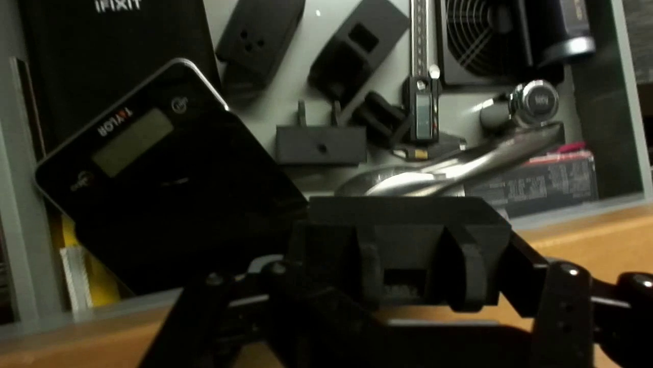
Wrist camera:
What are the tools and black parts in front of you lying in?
They are lying in an open grey drawer.
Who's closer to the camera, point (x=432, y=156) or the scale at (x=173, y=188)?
the scale at (x=173, y=188)
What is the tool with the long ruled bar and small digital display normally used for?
Taking precise measurements
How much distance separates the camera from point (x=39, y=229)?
approx. 0.280 meters
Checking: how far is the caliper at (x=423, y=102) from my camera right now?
approx. 0.346 meters
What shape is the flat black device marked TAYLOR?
It is a rectangle with rounded corners.
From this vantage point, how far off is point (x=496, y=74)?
approx. 0.359 meters
